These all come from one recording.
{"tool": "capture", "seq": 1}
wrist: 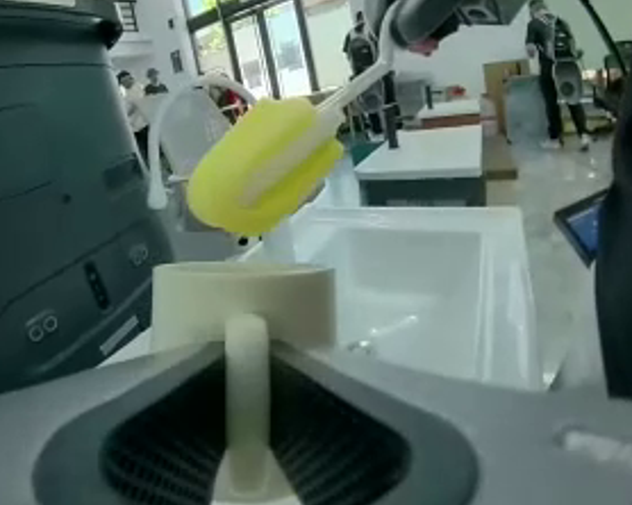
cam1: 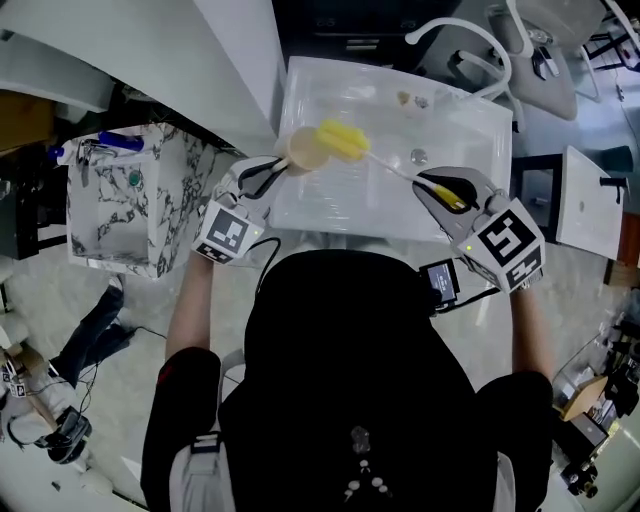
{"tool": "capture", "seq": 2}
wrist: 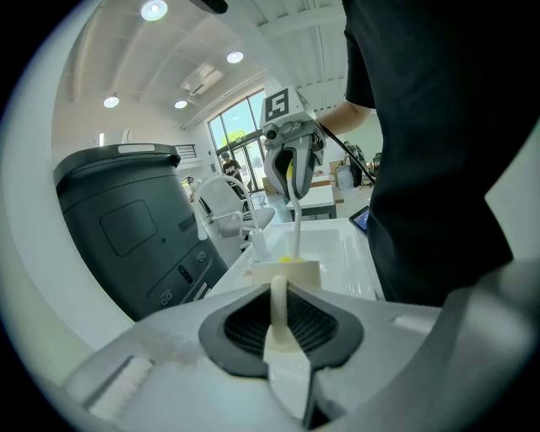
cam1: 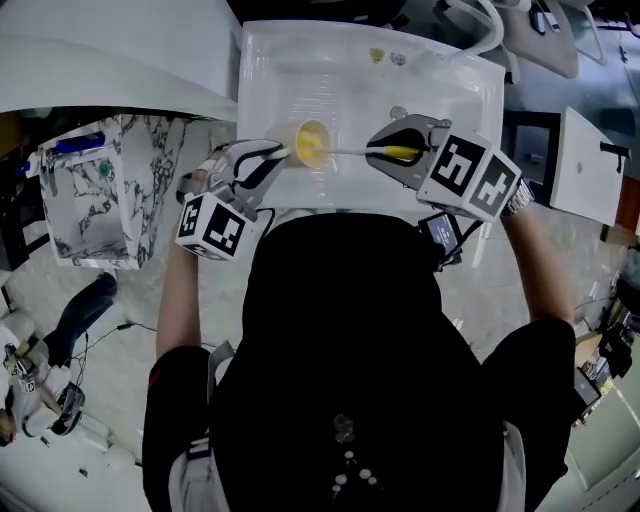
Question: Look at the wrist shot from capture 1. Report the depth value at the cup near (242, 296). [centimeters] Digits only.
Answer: 12.5

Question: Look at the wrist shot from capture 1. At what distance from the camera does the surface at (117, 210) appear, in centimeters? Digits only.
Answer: 53.7

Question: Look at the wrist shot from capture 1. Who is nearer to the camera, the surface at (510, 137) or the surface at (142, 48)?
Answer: surface at (510, 137)

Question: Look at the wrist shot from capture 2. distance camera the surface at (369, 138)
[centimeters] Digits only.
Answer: 337.3

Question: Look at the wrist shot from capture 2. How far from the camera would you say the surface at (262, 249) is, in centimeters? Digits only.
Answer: 52.2

